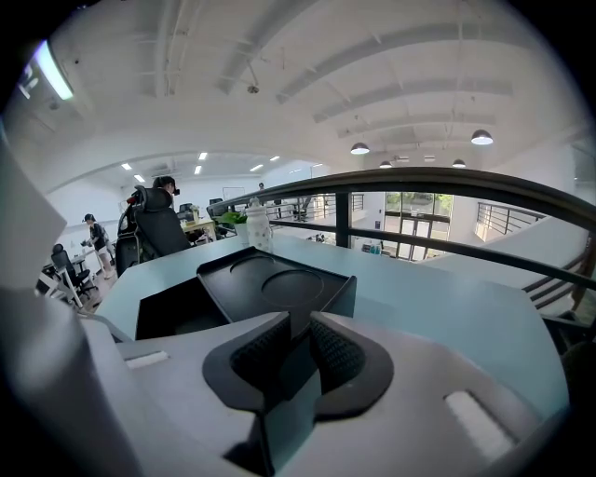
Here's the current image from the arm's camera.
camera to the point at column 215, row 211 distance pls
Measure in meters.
roughly 2.903 meters
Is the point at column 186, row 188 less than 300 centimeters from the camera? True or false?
false
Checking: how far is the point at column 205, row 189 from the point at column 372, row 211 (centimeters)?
roughly 820.6 centimeters
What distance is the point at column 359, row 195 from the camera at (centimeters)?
roughly 674.7 centimeters
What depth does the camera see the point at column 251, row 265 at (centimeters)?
roughly 21.4 centimeters
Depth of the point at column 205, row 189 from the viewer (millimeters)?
roughly 5486 millimeters
